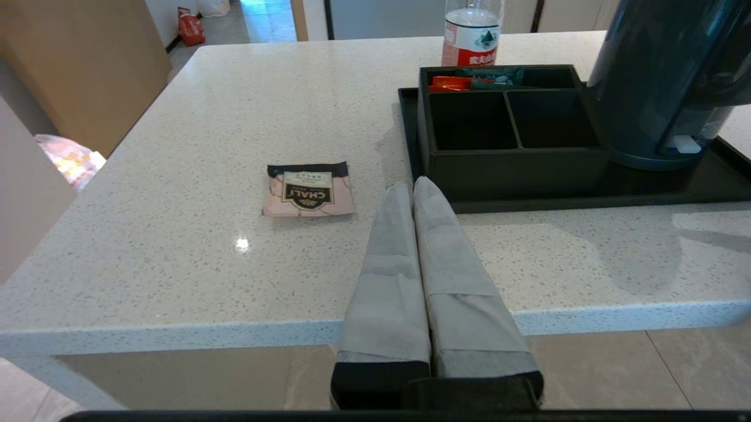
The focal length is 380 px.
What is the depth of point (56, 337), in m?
0.301
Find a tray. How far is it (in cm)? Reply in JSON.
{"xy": [716, 182], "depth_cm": 39.2}
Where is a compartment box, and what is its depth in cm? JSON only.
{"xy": [514, 144], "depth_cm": 34.9}
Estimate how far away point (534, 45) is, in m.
0.681
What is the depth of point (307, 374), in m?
1.110
